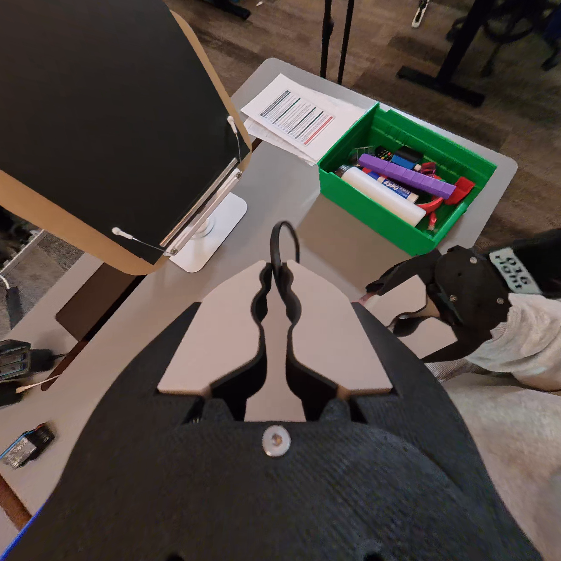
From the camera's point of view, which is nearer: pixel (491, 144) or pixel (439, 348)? pixel (439, 348)
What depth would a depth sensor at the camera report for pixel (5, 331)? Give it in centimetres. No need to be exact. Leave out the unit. 132
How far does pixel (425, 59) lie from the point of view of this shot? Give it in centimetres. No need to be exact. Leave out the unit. 160
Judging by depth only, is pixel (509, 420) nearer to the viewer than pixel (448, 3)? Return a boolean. True
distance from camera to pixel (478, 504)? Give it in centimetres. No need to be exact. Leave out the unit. 4
